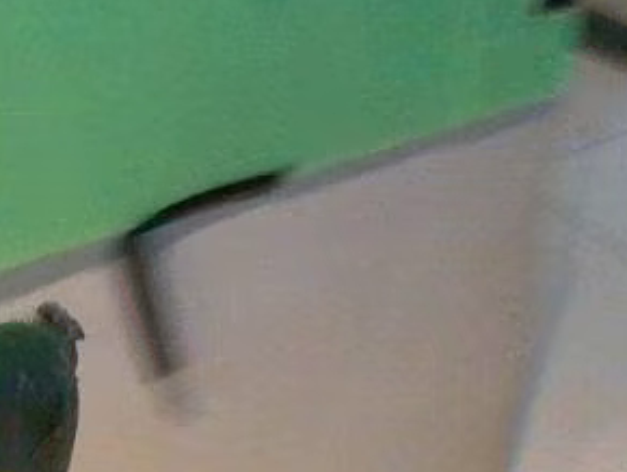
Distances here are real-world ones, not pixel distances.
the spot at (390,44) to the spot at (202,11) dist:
0.109 metres.
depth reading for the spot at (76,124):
0.378 metres.
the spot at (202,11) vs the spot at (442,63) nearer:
The spot at (202,11).
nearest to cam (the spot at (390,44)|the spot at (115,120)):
The spot at (115,120).
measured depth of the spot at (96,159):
0.393 metres.
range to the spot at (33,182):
0.384 metres.
